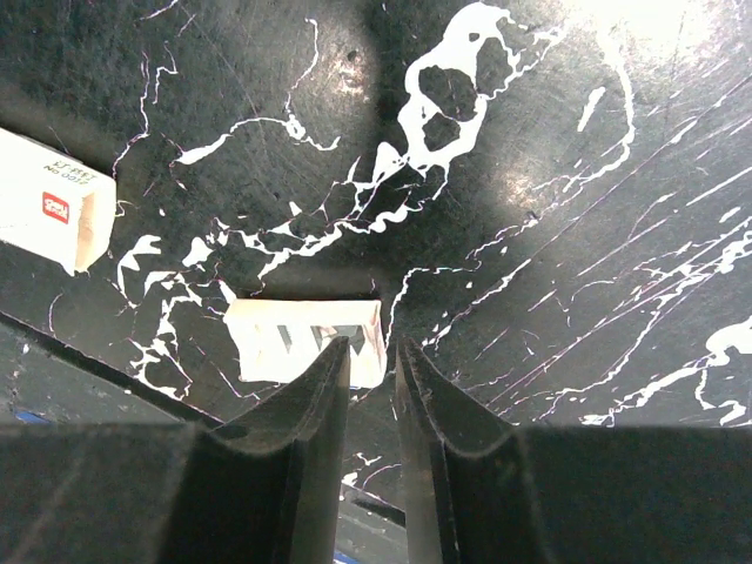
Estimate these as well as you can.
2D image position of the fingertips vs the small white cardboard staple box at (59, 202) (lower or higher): lower
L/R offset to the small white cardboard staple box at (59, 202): left by 9.1 cm
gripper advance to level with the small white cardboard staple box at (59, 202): 2.3 cm
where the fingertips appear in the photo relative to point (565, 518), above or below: above
